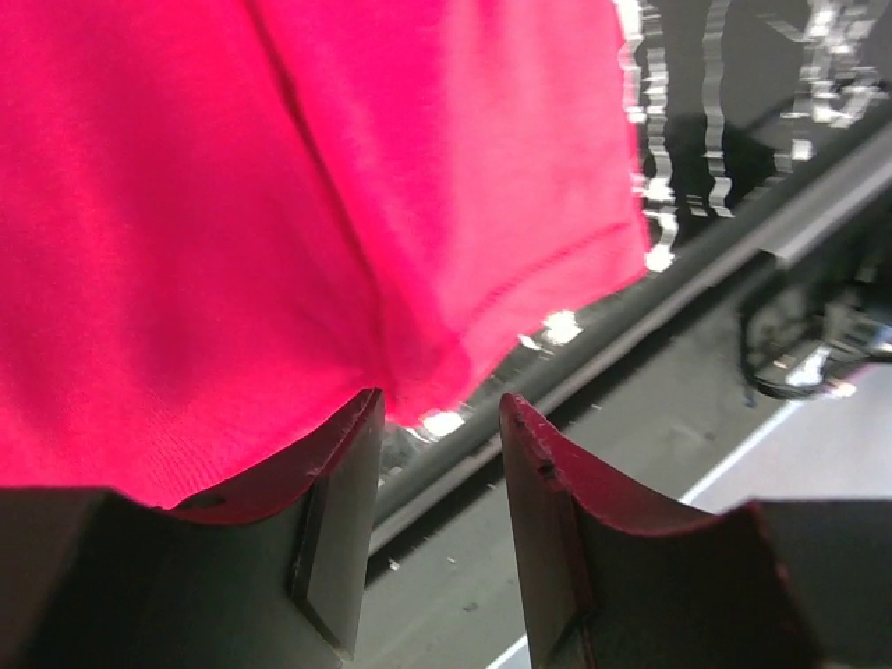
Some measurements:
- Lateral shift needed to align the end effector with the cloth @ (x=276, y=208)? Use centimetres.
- left: 3.9 centimeters
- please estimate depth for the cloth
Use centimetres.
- around 12.7 centimeters
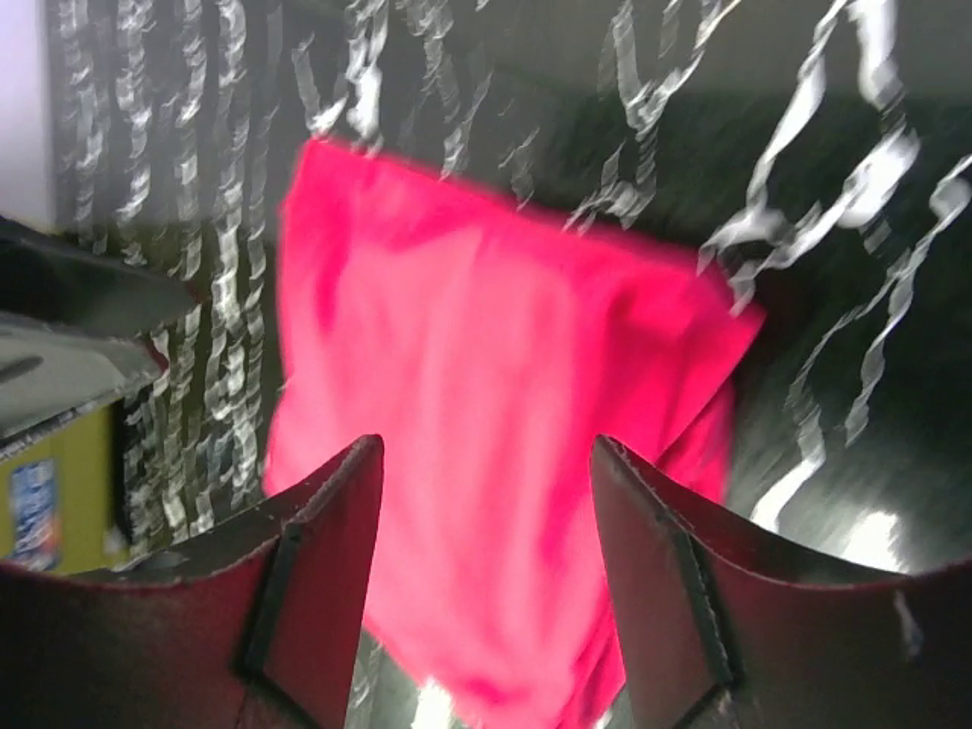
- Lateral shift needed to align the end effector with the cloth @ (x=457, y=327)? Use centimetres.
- left: 1.0 centimeters
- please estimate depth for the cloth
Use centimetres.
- around 20.9 centimeters
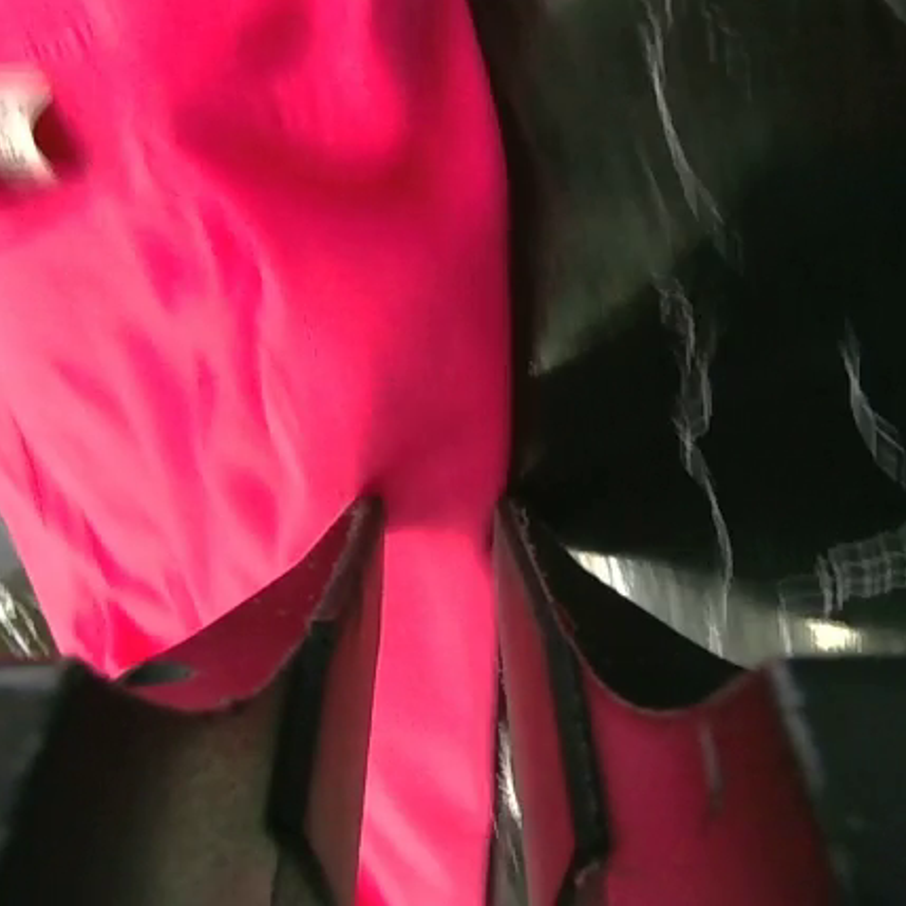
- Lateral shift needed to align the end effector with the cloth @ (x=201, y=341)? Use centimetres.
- left: 4.9 centimeters
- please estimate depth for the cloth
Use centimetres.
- around 17.1 centimeters
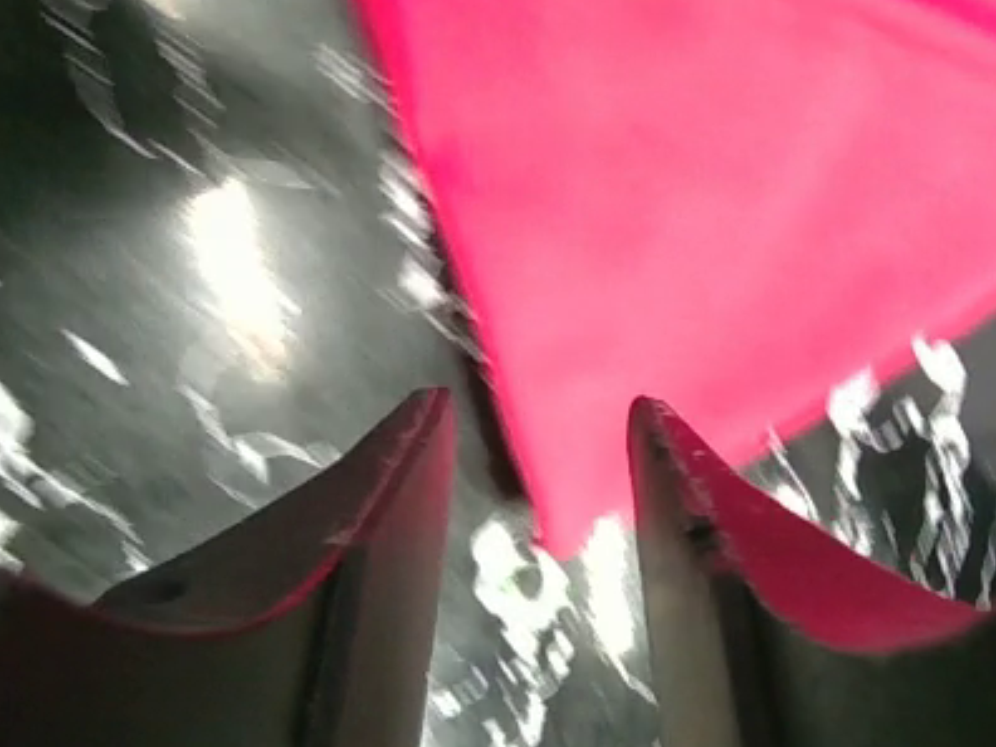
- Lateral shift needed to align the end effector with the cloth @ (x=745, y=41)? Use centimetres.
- right: 4.3 centimeters
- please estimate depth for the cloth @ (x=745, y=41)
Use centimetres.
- around 21.1 centimeters
